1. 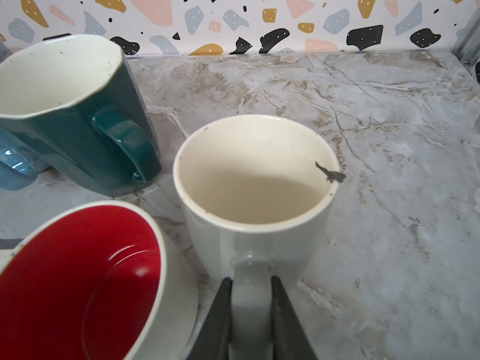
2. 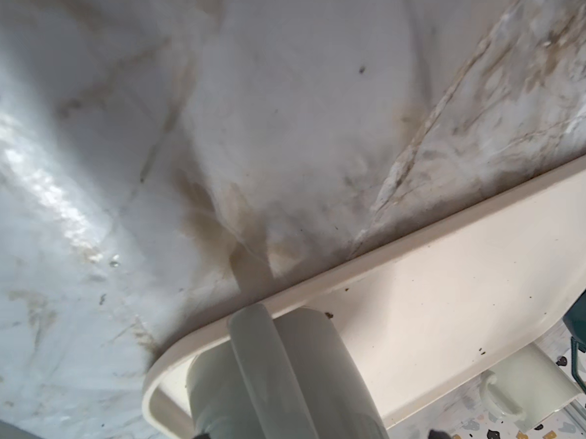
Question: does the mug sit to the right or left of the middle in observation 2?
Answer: right

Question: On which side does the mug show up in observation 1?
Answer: left

